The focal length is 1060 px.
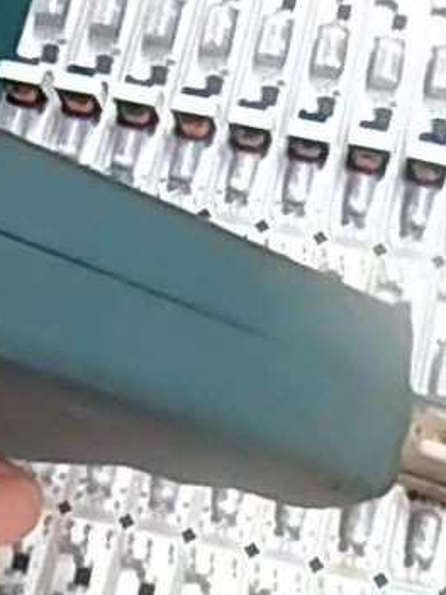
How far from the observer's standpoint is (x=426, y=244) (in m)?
0.262

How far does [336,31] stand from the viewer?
0.270 metres

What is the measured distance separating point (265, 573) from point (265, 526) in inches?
0.41

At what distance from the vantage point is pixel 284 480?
14.5 centimetres

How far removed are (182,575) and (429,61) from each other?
0.456 feet

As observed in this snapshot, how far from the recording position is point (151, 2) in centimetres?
27.8

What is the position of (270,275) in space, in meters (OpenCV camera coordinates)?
(0.006, -0.003, 0.138)

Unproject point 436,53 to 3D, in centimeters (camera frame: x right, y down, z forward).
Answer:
(5.5, -6.3, 26.6)

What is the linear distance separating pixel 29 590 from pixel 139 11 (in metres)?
0.146

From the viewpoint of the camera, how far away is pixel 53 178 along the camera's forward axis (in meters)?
0.123

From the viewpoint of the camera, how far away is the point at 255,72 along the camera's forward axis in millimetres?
276

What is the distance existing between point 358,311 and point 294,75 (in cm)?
13.9

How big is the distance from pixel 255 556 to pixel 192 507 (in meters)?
0.018

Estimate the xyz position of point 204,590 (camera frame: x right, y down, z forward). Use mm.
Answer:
(-4, 66, 252)

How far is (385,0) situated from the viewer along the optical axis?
0.900 feet

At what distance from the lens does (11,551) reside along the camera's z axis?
25.7 centimetres

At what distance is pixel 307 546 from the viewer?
25.1 centimetres
